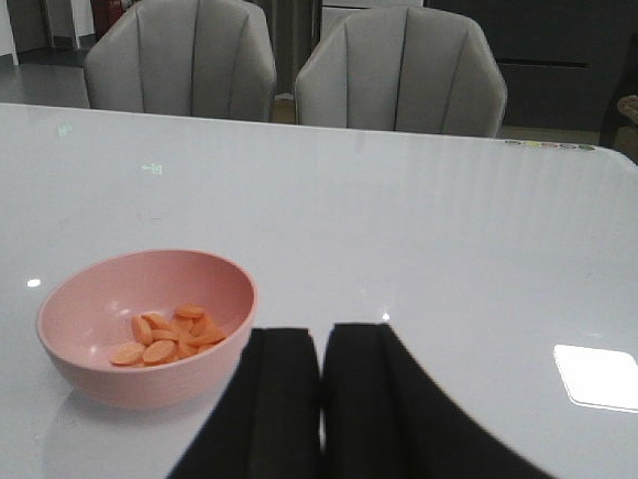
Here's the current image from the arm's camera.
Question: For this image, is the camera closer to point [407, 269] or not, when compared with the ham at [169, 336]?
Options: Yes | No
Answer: No

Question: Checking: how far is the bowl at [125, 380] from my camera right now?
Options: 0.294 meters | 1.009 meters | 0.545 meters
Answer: 0.294 meters

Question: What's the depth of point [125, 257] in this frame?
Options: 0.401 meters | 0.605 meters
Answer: 0.401 meters

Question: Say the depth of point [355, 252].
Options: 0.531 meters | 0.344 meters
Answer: 0.531 meters

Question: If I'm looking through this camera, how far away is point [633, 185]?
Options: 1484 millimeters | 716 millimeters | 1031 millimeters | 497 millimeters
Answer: 716 millimeters

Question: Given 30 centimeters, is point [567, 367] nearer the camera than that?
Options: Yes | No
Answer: No

